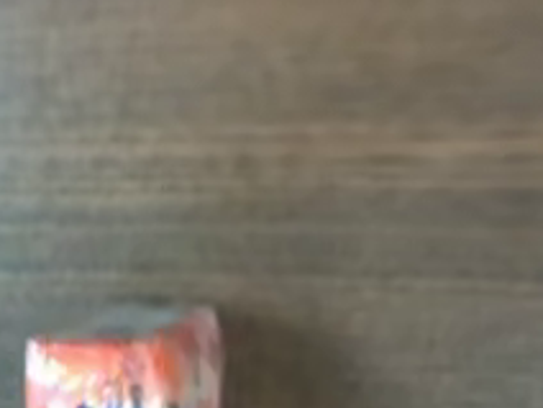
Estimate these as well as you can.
Work out how far point (541,242) is from the camera's viewpoint.
18.4 cm

Give me the range from the camera to point (185,219).
18.6 cm

How far from the camera would you say point (124,191) is?
18.7 cm

What's the length of the vector from point (154,378) to point (185,219)?
6.1 cm

Range to point (162,309)?
18.6 cm

I'd like the distance from the camera to point (495,137).
18.5 cm

